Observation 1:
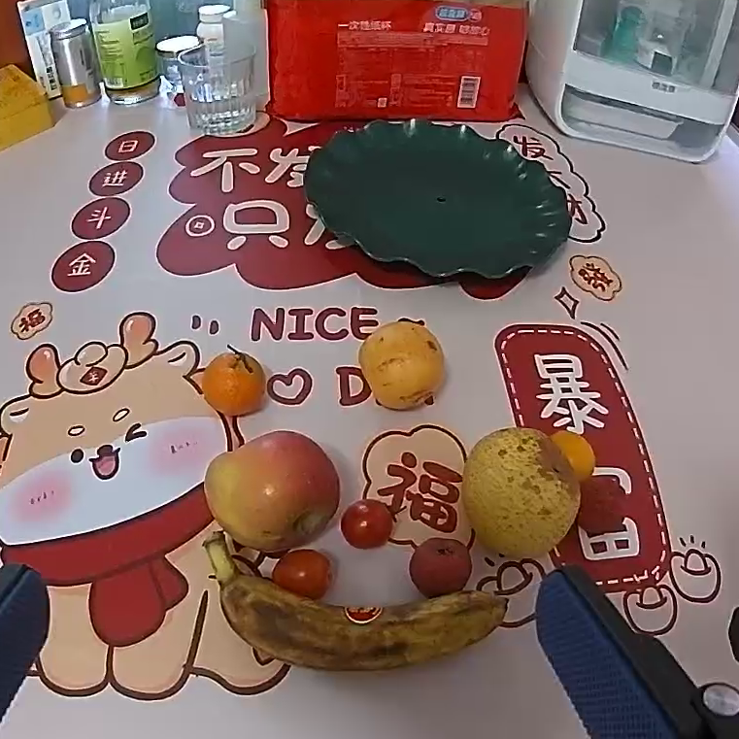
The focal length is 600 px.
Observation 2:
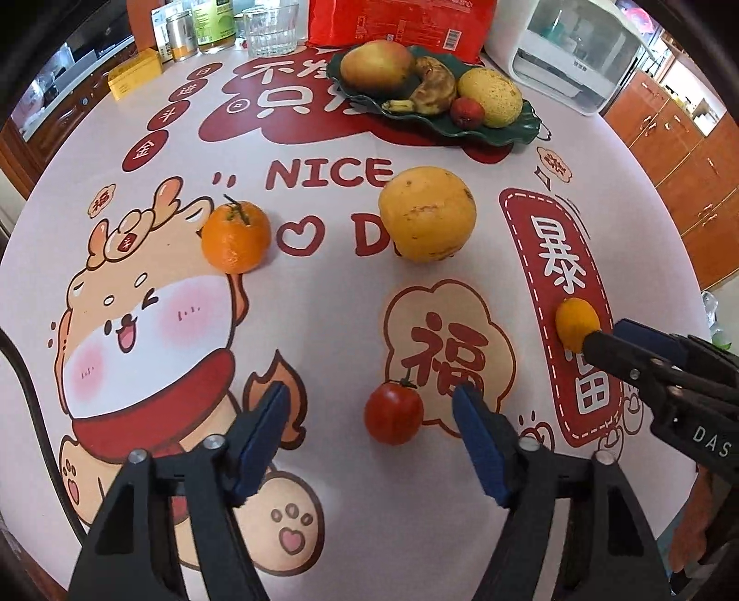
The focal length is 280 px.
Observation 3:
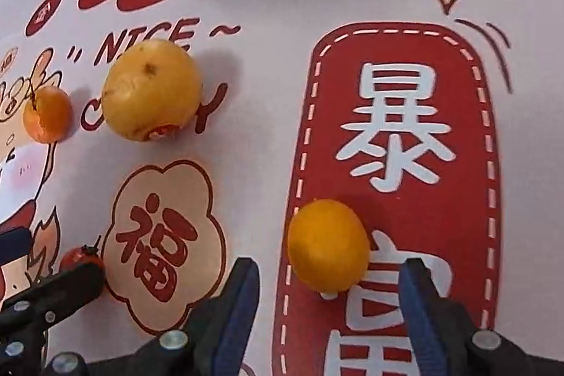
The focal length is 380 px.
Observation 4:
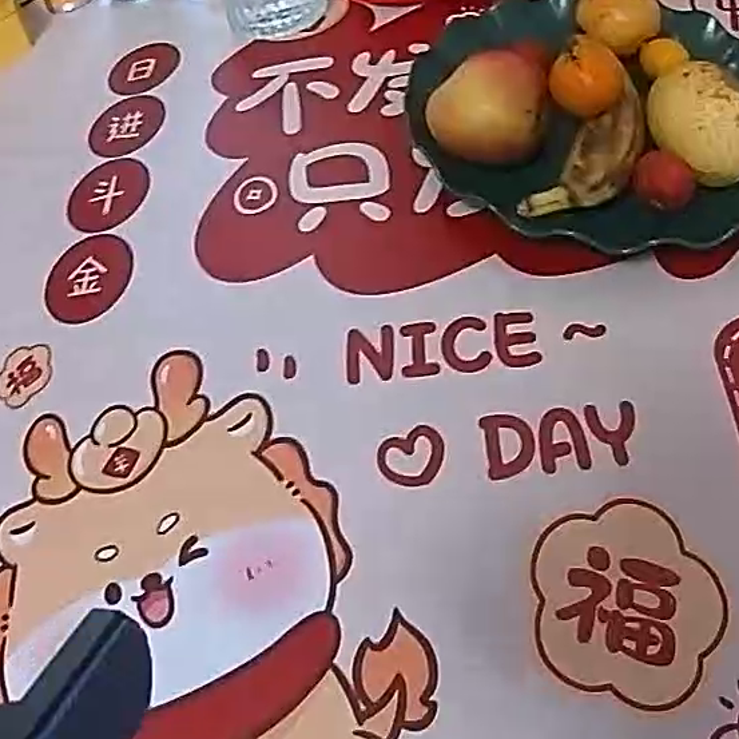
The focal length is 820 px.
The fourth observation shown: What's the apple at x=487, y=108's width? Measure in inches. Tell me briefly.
Maybe 2.5 in.
